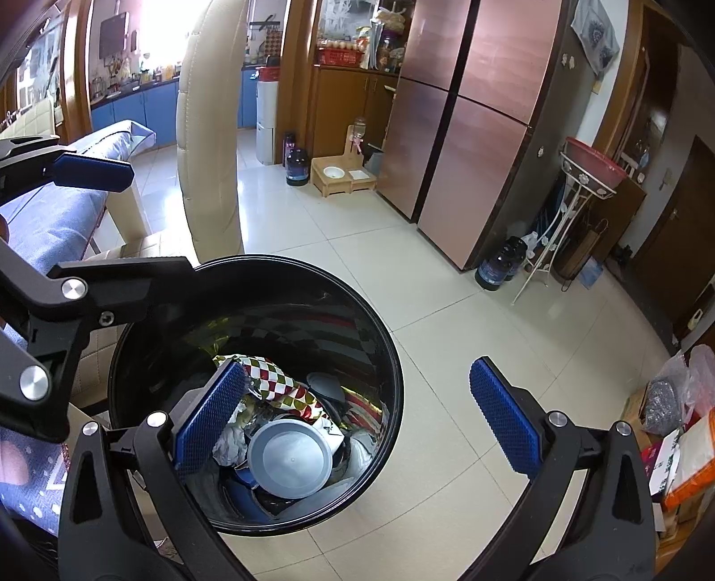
Judge whether the spot at (386, 408) lies more than 100 millimeters away from the camera. yes
What distance is there between the spot at (468, 424) and the spot at (386, 408) (mm)? 820 millimeters
How far is the spot at (431, 128) located from the spot at (491, 221) (mm)? 531 millimeters
how far between the spot at (447, 343) and the spot at (275, 263)
(in mm) 929 millimeters
